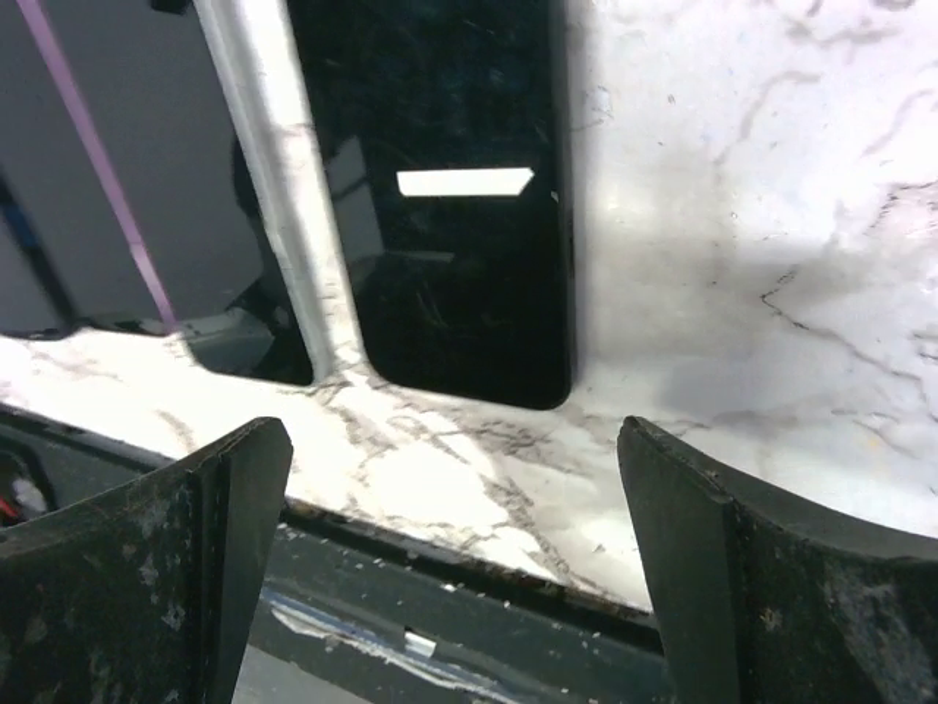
Measured from the fingertips, the black phone at x=437, y=96 is 8.2 centimetres away.
